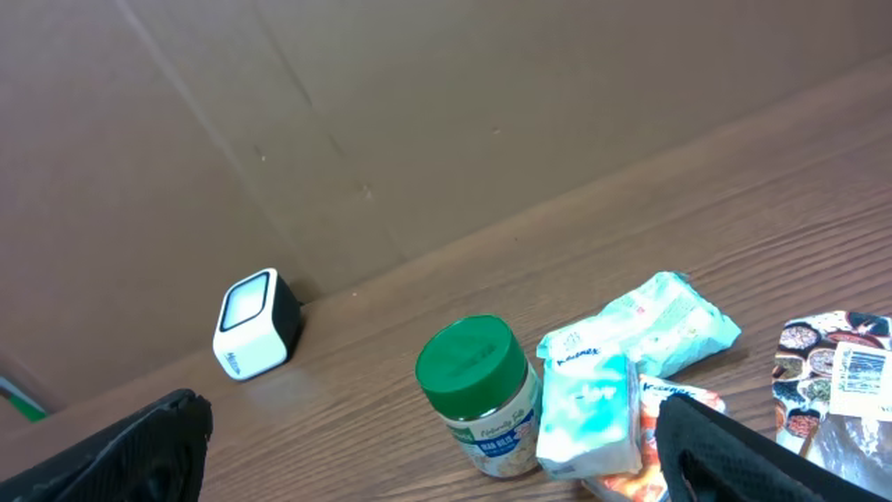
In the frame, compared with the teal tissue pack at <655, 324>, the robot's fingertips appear lower.
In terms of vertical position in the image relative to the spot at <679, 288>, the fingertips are further down.
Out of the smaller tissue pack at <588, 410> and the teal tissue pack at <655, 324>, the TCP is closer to the smaller tissue pack.
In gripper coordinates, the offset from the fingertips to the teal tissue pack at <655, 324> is 14.2 centimeters to the right, 9.9 centimeters down and 18.2 centimeters forward.
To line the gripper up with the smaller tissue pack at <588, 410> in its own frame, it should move 7.7 centimeters to the right and 10.5 centimeters down.
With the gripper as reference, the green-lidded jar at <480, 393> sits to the right.
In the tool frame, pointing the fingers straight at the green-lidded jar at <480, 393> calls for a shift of 2.1 centimeters to the right and 10.7 centimeters down.
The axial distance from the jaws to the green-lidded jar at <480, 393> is 12.4 centimeters.
